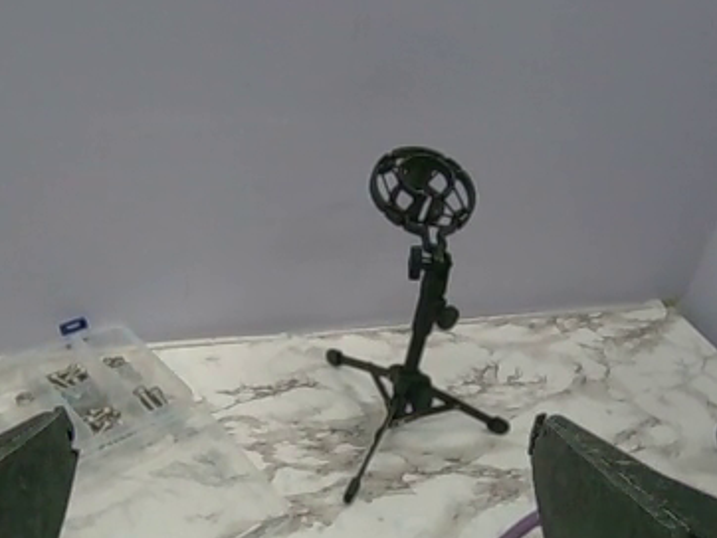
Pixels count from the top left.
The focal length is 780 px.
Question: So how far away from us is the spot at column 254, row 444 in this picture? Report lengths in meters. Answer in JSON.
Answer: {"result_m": 0.694}

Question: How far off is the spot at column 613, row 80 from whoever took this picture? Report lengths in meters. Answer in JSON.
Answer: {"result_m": 0.824}

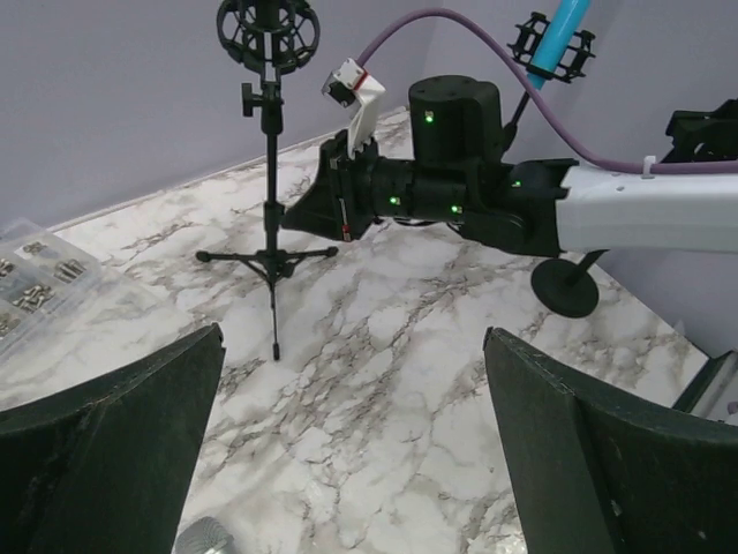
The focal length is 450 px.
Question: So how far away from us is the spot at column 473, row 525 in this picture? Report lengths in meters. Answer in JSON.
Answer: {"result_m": 0.492}

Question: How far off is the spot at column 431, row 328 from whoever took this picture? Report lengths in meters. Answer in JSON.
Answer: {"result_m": 0.635}

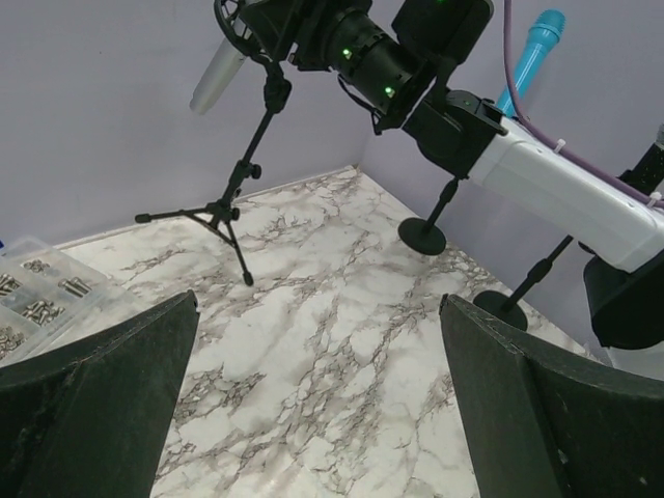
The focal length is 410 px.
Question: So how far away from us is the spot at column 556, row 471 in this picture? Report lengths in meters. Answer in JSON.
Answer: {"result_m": 0.072}

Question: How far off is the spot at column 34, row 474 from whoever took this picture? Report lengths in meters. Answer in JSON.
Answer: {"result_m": 0.071}

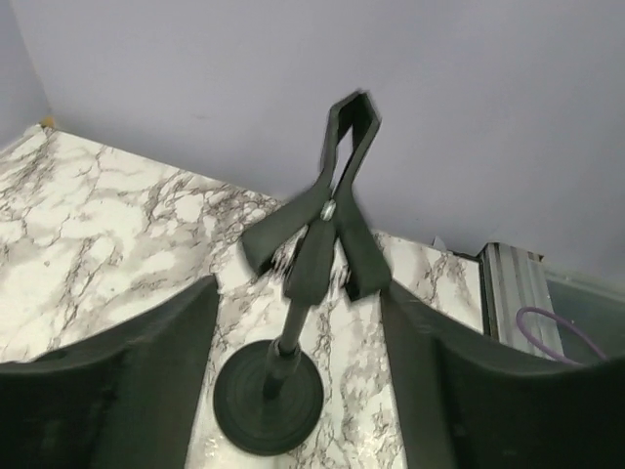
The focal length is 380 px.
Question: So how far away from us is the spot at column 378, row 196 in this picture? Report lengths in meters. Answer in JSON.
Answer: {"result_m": 0.597}

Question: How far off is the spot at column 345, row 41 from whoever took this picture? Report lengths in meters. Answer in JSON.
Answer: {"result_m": 0.453}

